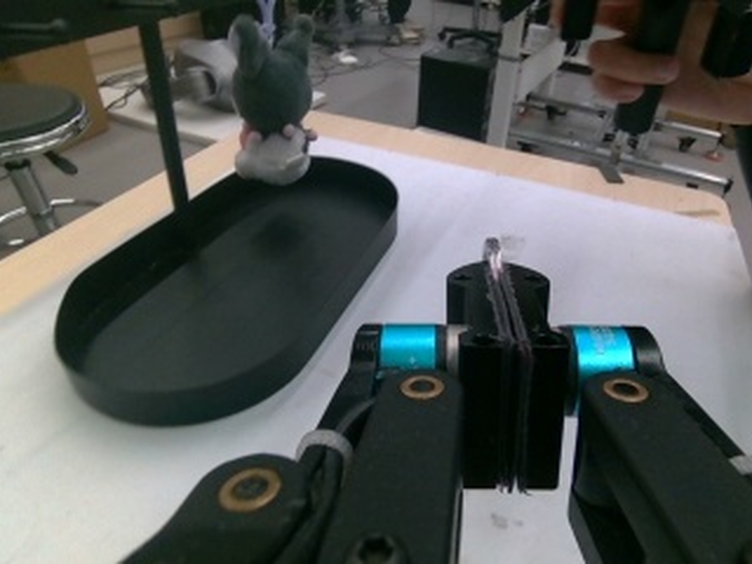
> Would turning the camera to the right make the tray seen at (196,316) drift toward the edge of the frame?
yes
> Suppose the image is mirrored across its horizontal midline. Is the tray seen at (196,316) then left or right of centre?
left
